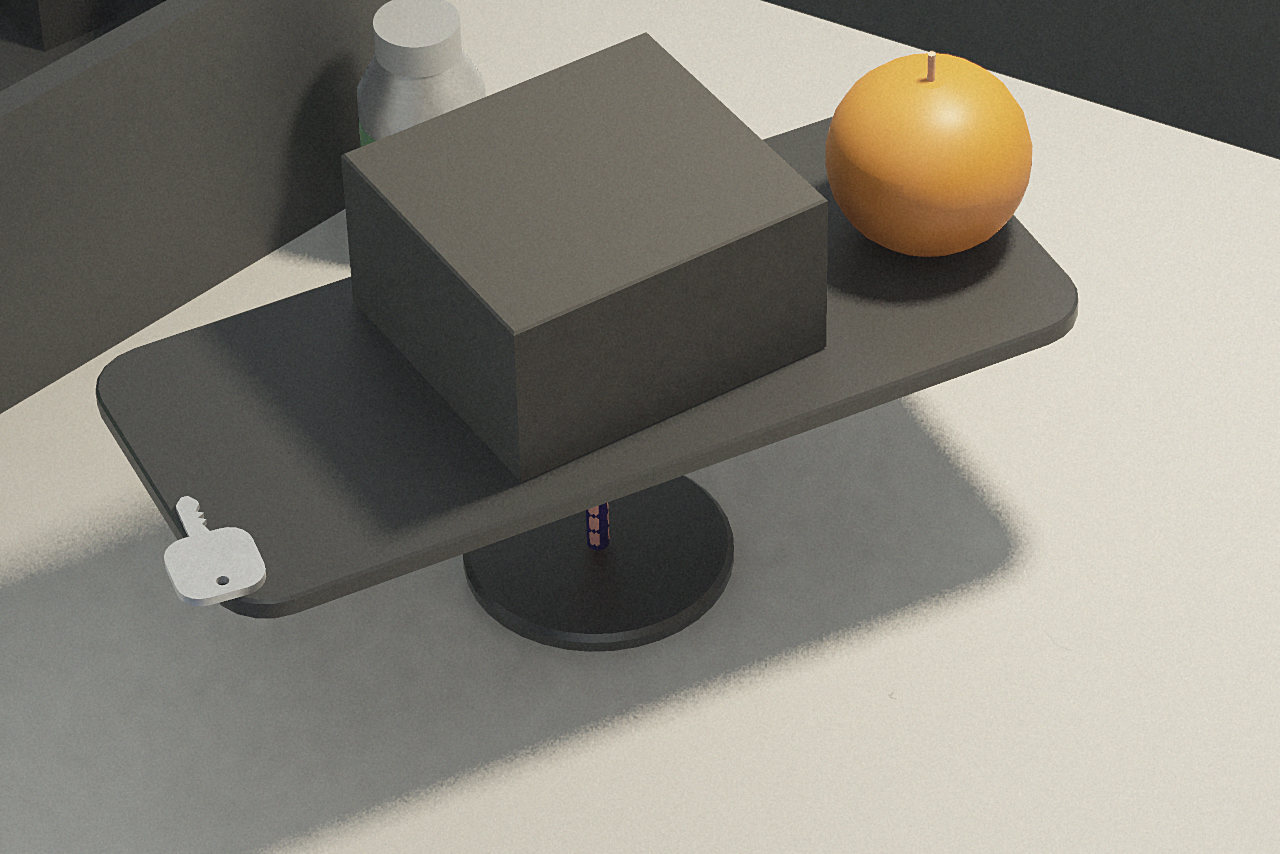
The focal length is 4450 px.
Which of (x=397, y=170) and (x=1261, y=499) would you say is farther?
(x=1261, y=499)

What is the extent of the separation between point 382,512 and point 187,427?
0.074 meters

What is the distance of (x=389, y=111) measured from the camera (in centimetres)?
153.6

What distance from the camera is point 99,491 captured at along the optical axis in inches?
59.14

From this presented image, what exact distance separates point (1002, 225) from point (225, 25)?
0.931 ft

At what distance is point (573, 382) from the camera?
134.4 centimetres

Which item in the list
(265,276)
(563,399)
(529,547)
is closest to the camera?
(563,399)

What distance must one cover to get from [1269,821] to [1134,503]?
5.81 inches

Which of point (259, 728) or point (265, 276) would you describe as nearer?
point (259, 728)

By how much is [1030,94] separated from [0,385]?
15.78 inches

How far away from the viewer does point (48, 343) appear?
153.2cm

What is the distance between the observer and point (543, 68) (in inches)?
65.76

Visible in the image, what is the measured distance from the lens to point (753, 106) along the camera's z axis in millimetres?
1651

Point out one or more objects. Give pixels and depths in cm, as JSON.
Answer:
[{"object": "key", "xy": [212, 560], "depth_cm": 133.1}]

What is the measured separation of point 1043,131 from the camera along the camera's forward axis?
163.6cm

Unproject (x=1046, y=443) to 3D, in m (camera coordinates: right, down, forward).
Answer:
(0.138, 0.006, 1.511)

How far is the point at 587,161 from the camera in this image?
1376 mm

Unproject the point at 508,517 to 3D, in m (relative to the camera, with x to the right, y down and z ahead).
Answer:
(-0.040, 0.027, 1.347)
